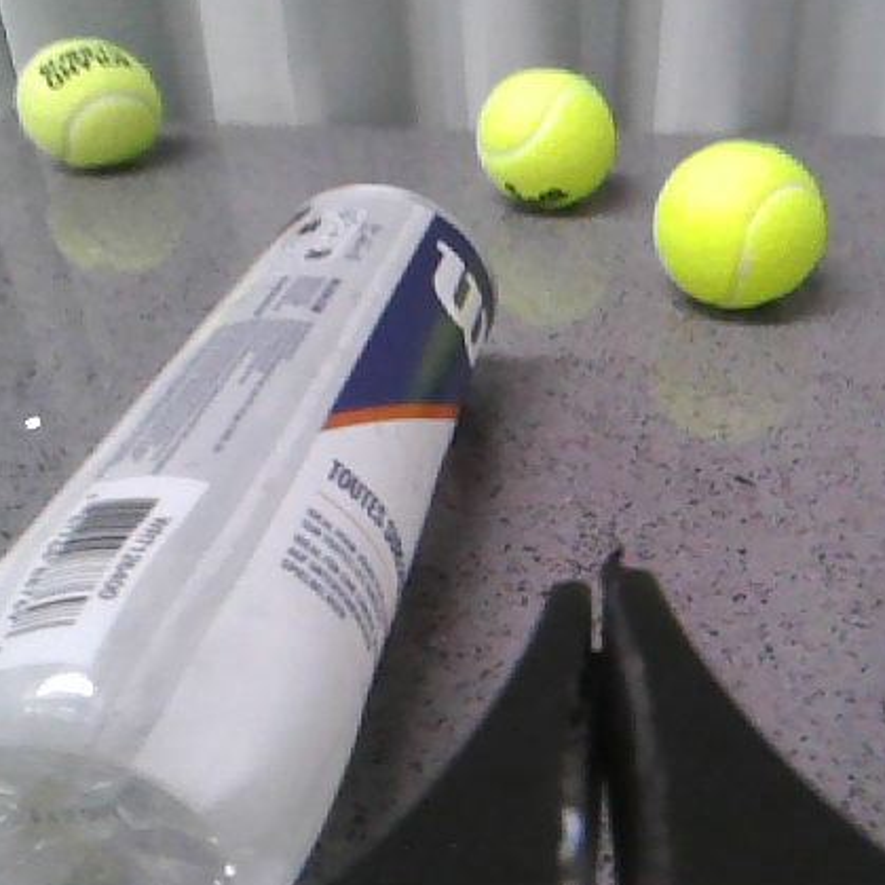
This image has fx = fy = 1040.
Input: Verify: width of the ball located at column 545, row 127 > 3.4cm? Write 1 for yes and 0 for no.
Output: 1
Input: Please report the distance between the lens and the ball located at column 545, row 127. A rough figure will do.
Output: 19in.
